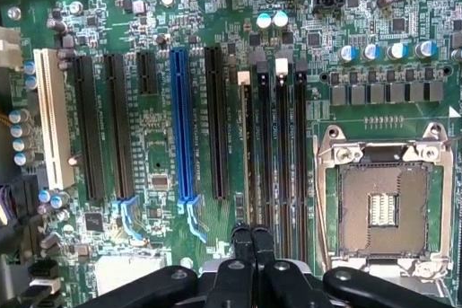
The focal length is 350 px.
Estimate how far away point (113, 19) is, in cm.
21.4
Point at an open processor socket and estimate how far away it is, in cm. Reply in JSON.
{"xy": [383, 209], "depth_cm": 20.8}
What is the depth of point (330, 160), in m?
0.207
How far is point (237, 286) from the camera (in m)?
0.096
